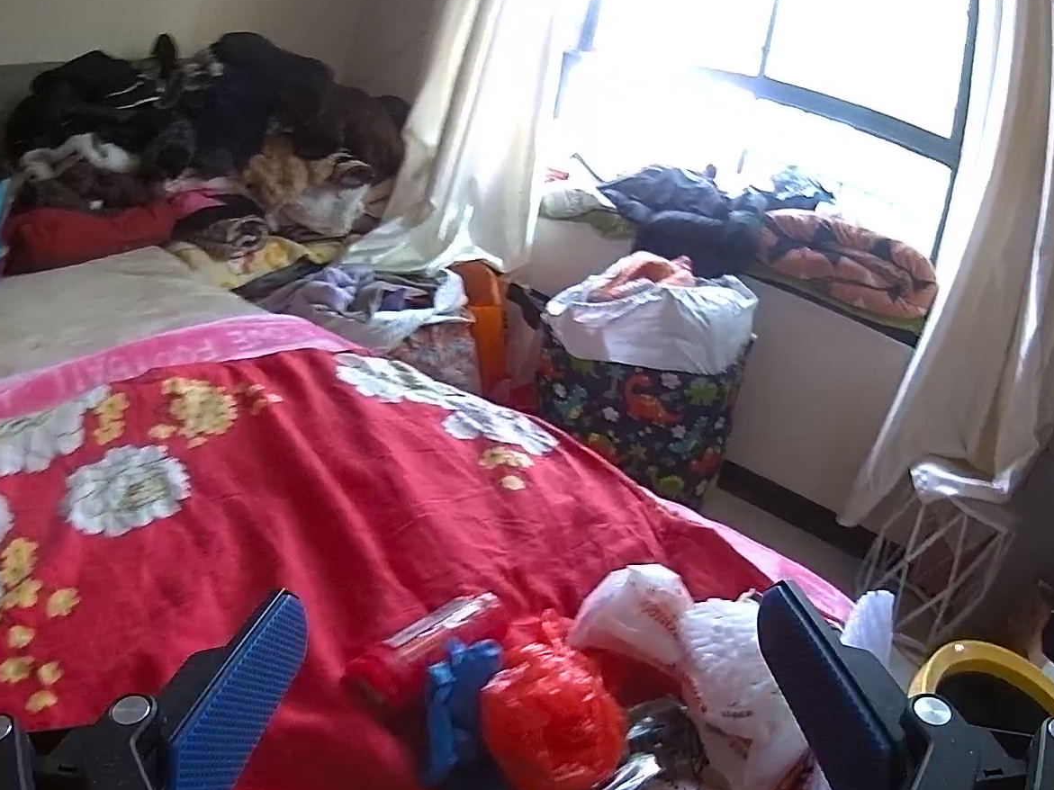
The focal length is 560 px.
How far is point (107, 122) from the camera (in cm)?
99.5
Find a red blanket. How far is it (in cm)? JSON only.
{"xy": [382, 482], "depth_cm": 41.4}
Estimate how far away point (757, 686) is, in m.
0.223
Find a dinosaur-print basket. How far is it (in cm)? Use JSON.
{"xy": [662, 426], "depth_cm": 124.7}
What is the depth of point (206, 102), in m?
1.158
